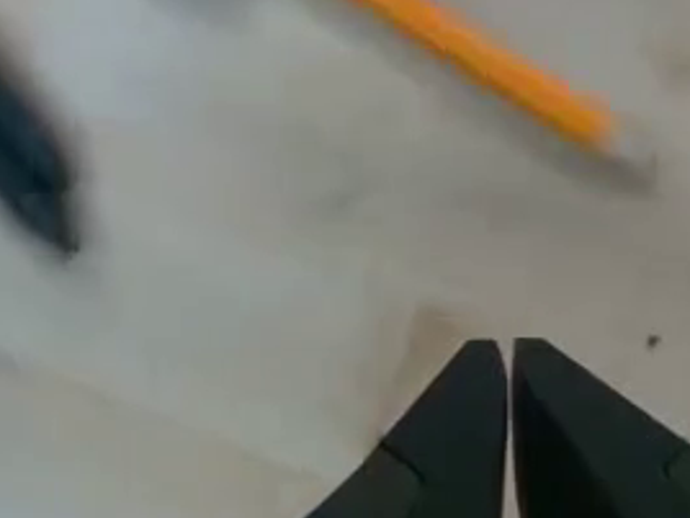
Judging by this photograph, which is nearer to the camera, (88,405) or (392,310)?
(392,310)

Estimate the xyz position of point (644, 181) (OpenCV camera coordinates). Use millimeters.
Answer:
(52, -13, 141)

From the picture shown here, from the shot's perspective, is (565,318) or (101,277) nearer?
(565,318)

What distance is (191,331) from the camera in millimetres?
177

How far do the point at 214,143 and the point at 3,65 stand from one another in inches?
2.00

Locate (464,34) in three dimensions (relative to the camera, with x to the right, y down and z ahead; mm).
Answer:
(22, -40, 148)

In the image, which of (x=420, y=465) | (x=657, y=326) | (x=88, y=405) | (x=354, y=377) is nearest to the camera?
(x=420, y=465)

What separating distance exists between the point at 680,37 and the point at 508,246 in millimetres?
47

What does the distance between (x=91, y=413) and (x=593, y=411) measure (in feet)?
0.442

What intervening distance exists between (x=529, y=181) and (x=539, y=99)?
0.048ft

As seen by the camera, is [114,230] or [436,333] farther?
[114,230]

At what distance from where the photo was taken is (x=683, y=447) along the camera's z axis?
72mm

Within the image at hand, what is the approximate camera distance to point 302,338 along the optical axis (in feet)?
0.553

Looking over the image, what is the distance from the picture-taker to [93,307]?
0.184 metres

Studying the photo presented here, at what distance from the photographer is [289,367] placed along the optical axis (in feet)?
0.559

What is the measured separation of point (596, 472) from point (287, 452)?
0.369ft

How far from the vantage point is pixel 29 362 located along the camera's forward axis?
0.192 m

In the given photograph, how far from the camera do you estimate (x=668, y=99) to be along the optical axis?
0.138 metres

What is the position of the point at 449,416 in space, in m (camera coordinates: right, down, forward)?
(0.010, 0.015, 0.081)

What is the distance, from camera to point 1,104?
6.98 inches

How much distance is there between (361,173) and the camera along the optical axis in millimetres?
159

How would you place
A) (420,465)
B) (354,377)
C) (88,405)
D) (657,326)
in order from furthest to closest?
(88,405) → (354,377) → (657,326) → (420,465)

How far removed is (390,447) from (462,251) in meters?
0.083
